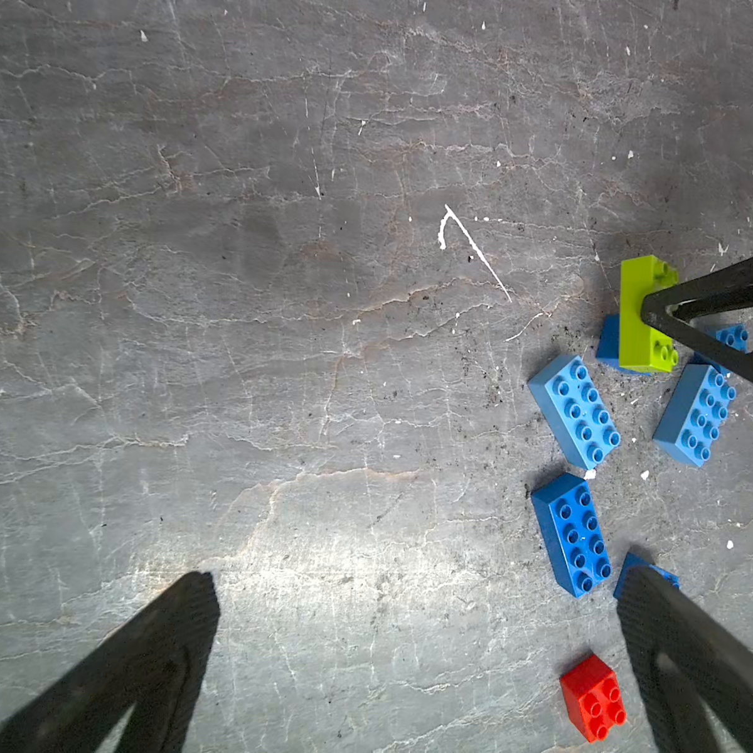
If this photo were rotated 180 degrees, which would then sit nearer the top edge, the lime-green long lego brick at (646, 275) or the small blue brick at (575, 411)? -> the small blue brick
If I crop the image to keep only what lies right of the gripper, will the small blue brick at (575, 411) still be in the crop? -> yes
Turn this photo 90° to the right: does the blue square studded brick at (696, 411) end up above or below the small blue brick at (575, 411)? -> below
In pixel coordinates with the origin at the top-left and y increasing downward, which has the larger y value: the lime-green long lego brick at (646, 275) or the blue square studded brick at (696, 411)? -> the blue square studded brick
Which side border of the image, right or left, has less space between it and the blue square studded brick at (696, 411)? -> right
